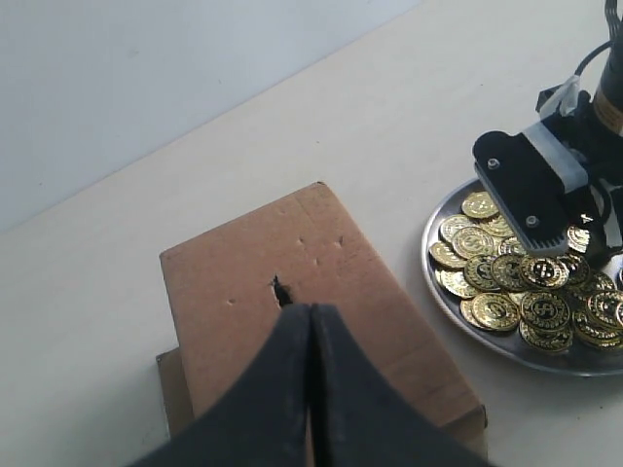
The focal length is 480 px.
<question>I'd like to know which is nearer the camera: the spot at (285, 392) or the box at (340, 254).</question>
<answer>the spot at (285, 392)</answer>
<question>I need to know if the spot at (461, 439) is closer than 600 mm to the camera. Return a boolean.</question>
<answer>true</answer>
